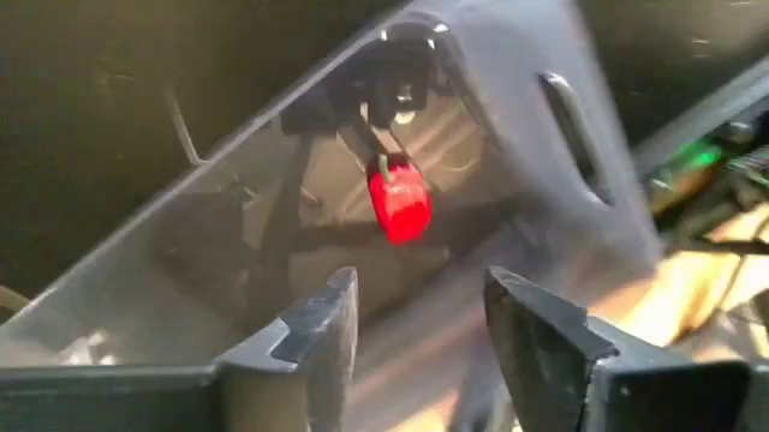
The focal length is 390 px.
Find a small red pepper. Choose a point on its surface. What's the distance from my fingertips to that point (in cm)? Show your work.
Where the fingertips would meet: pixel (430, 282), depth ≈ 10.9 cm
Small red pepper: pixel (397, 181), depth ≈ 17.3 cm
Ahead = object depth − fingertip depth = 17.3 − 10.9 = 6.4 cm
Right of the fingertips ≈ -0.9 cm
Down from the fingertips ≈ -3.4 cm
Distance = √(ahead² + right² + down²) = √(6.4² + (-0.9)² + (-3.4)²) = 7.3 cm
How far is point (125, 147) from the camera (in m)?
0.166
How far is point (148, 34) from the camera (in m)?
0.147
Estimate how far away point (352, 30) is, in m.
0.157
